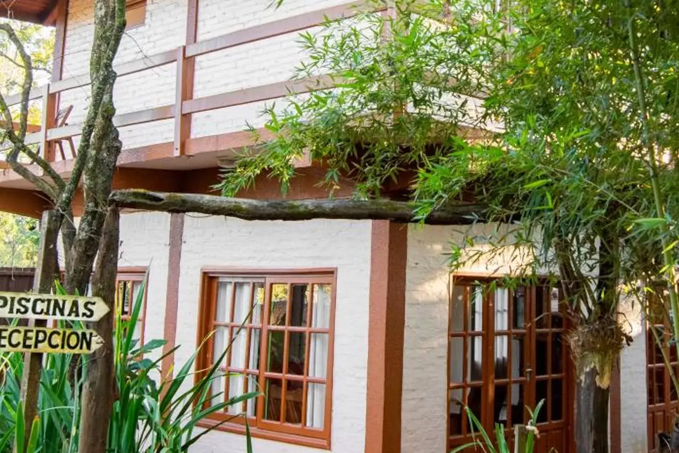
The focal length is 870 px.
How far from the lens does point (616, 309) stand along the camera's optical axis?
3763 millimetres

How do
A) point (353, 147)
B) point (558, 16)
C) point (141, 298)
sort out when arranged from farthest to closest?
point (353, 147)
point (141, 298)
point (558, 16)

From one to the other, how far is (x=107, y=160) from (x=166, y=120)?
13.4 ft

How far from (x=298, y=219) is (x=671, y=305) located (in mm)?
2034

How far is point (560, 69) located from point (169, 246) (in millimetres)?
4949

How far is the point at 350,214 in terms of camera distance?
397cm

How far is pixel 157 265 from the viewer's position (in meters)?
7.29

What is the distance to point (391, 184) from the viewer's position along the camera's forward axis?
5738 mm

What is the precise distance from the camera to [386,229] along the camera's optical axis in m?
5.54

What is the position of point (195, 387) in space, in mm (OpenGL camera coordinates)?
(-550, -623, -3607)

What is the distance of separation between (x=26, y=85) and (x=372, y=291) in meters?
3.05

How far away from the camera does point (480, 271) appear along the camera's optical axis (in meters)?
6.06

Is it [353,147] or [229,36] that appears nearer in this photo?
[353,147]

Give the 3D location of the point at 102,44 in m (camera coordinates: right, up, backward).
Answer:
(-0.78, 0.61, -2.99)

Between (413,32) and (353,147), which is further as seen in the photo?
(353,147)

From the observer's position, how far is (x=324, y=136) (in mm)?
4158

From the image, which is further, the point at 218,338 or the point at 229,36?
the point at 218,338

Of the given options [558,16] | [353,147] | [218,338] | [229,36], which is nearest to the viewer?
[558,16]

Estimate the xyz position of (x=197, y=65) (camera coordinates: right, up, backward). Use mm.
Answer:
(-1070, 1245, -6801)

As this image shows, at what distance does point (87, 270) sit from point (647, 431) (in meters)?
5.65

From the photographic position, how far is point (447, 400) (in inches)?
230

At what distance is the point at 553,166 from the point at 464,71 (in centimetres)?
110

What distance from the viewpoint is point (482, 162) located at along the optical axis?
341 centimetres
